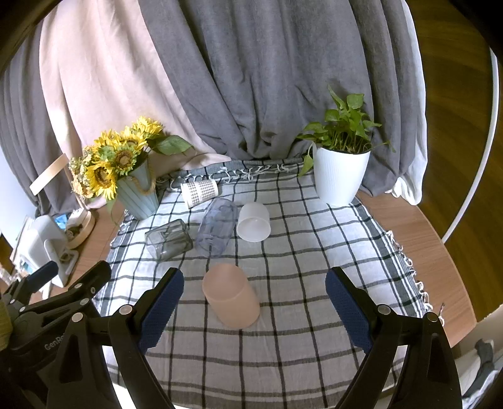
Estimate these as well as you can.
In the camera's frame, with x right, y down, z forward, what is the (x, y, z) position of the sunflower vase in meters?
[-0.311, -0.064, 0.453]
